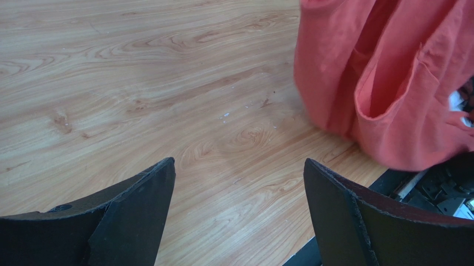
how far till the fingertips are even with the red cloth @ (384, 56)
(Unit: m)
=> 0.179
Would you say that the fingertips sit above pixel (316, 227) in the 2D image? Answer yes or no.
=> yes
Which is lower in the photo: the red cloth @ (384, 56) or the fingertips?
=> the fingertips
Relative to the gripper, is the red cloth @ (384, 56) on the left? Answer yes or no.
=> no
